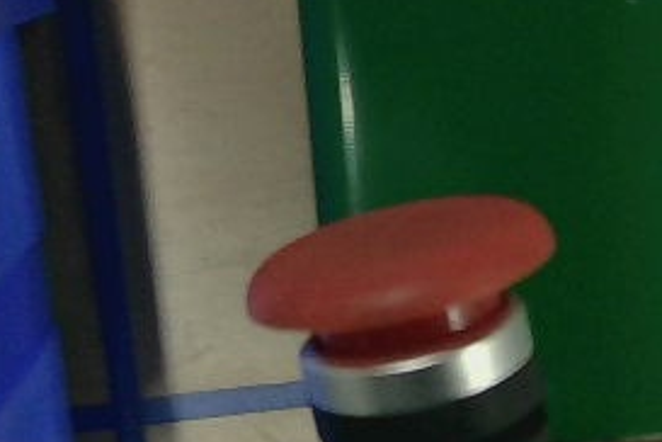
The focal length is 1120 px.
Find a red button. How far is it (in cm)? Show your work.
Position in the image: (401, 280)
Edges: (251, 308), (551, 252)
Span in pixels = sqrt((551 - 251)^2 + (308 - 252)^2) = 305 px
Actual span: about 4.2 cm
Distance = focal length * actual span / span in pixels = 1120 * 4.2 / 305 = 15.4 cm
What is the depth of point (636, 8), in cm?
30.0
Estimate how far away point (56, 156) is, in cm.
36.9
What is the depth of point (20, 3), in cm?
32.3
